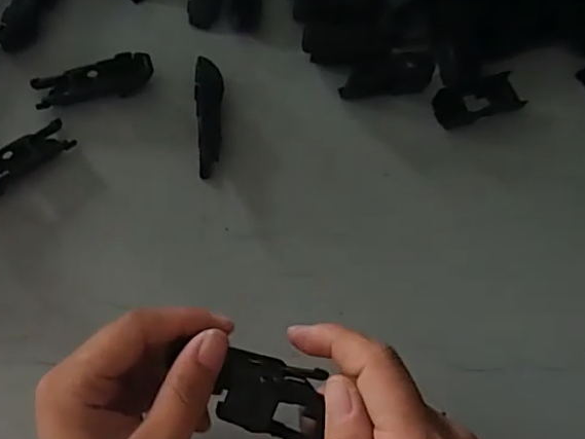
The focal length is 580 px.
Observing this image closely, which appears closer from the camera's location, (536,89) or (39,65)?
(39,65)

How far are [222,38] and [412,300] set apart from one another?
0.664ft

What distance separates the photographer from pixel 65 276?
31.0 centimetres

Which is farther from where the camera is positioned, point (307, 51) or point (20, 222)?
point (307, 51)

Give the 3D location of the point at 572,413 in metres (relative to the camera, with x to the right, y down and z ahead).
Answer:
(0.147, 0.106, 0.335)

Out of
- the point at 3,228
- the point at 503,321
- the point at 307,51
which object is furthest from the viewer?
the point at 307,51

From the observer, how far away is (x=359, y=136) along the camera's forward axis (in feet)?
1.267

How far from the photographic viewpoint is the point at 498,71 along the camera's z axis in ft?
1.353

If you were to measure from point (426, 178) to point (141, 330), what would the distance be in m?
0.223

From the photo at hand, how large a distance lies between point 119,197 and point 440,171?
0.645 ft

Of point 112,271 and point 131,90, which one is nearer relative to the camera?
point 112,271

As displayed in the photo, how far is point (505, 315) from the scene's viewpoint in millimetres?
355

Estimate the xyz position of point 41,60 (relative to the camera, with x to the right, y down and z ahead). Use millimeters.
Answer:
(-160, -101, 362)

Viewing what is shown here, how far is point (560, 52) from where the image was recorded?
42.9cm

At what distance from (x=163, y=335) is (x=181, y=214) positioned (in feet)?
0.402

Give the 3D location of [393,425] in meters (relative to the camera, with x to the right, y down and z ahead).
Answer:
(0.034, 0.073, 0.207)

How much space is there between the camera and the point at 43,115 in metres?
0.344

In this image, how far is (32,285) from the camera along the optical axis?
0.305m

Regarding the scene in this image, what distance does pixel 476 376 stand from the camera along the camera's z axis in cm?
33.6

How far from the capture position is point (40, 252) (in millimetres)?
312

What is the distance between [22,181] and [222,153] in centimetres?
12.1

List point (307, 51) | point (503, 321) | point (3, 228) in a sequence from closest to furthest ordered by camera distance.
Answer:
point (3, 228) < point (503, 321) < point (307, 51)

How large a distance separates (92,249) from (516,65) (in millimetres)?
291
